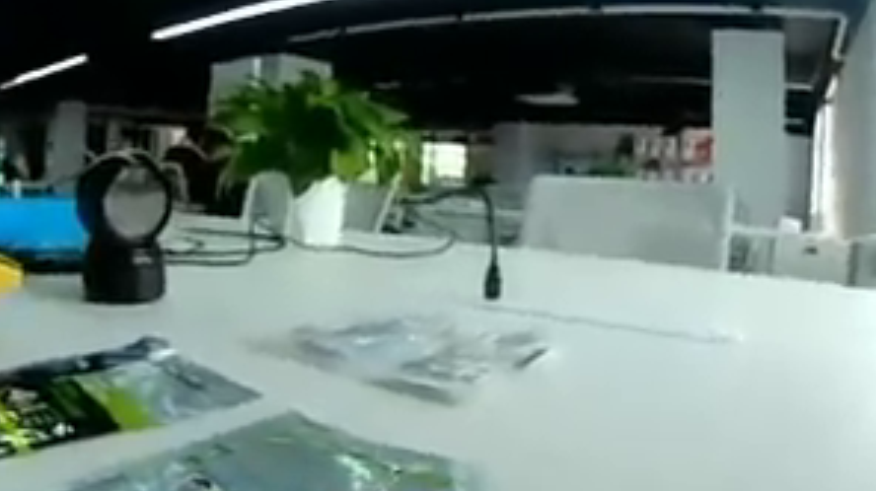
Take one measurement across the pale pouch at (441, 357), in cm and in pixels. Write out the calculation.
Real size ~ 15.4 cm
Endpoints: (297, 357), (540, 357)
Apparent size = 540 - 297 = 243 px
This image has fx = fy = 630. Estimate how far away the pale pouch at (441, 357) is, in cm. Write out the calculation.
Depth = focal length * real size / apparent size = 630 * 15.4 / 243 = 39.9 cm
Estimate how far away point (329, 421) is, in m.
0.29
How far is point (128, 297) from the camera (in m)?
0.52
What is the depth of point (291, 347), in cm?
42.5
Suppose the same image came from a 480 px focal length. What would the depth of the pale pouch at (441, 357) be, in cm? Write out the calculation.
Depth = focal length * real size / apparent size = 480 * 15.4 / 243 = 30.4 cm
